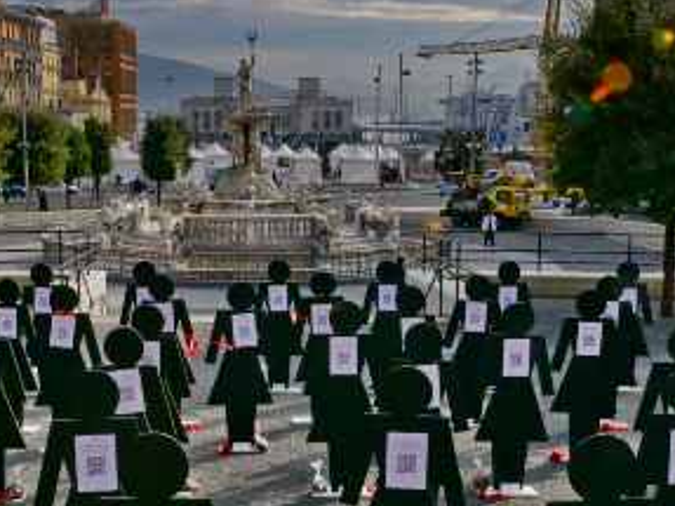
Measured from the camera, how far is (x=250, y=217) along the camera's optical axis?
106ft

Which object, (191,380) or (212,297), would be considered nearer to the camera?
(191,380)

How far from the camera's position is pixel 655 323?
21.8 m

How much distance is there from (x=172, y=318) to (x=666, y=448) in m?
8.86

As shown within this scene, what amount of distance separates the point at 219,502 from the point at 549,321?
12.2 m

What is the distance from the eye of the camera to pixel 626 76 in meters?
21.4

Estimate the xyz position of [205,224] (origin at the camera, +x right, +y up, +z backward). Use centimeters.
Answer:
(-366, 76, -3202)

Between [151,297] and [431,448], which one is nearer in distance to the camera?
[431,448]

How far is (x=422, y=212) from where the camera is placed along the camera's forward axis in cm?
5759

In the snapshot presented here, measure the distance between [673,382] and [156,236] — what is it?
28.1 m

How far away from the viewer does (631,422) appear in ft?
43.8

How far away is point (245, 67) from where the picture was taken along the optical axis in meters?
48.2

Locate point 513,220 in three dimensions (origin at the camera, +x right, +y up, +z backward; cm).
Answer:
(715, 129, -4831)

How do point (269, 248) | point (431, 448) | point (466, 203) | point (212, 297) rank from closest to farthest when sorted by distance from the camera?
point (431, 448)
point (212, 297)
point (269, 248)
point (466, 203)

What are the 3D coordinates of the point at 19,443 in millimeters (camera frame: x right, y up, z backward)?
(-2695, -1615, -9603)

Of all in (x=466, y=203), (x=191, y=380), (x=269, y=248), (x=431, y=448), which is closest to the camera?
(x=431, y=448)

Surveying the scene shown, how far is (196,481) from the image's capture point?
10591 mm

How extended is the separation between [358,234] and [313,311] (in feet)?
75.9

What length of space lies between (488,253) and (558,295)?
11.3 m

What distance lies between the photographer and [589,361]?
10.9m

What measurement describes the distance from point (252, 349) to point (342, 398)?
5.42 ft

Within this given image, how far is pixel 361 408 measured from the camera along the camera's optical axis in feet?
32.3
